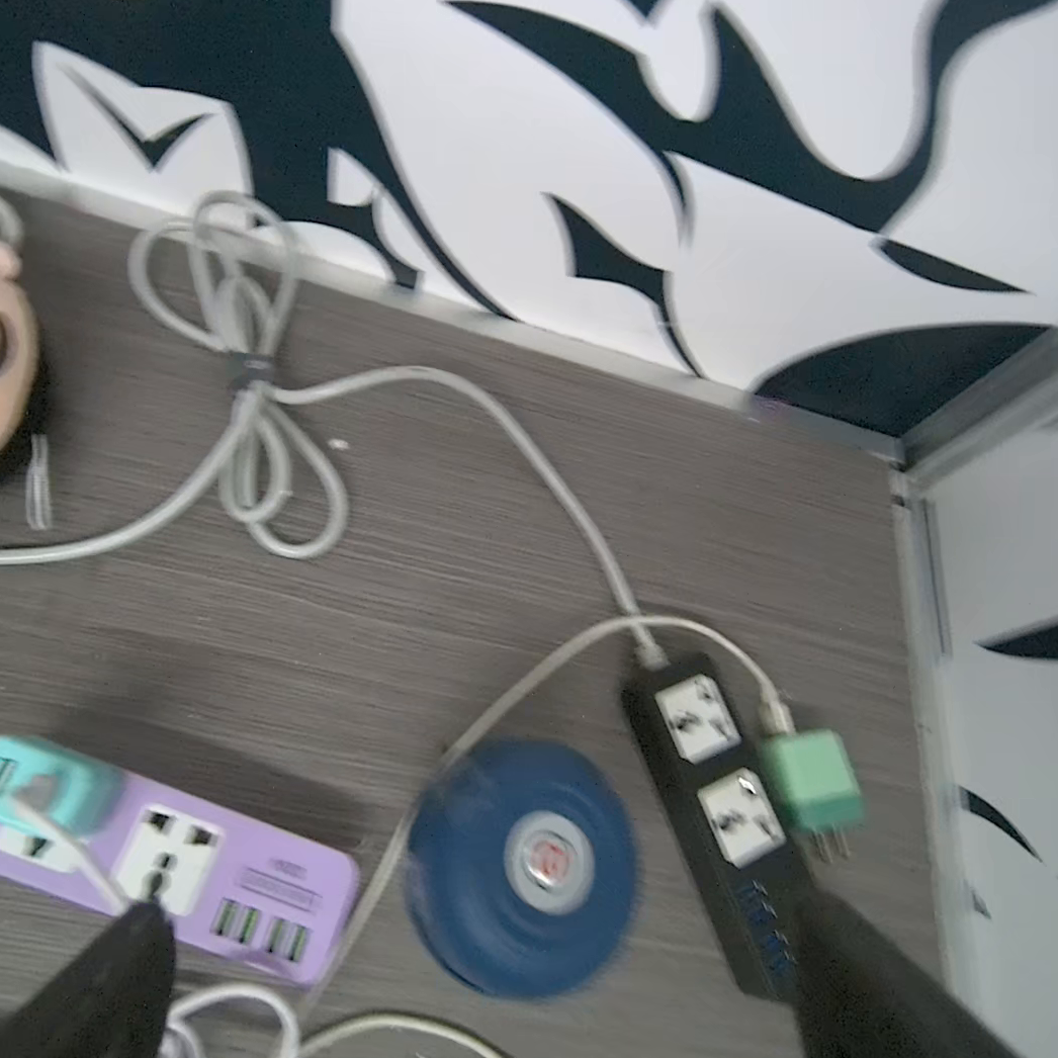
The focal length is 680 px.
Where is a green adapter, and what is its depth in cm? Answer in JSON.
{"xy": [811, 773], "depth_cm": 37.2}
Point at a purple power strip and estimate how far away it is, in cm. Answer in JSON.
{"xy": [245, 871], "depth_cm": 28.7}
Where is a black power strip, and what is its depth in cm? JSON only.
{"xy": [713, 816], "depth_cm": 34.3}
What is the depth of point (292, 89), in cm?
38.2
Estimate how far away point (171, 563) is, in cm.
35.6
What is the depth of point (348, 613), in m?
0.368
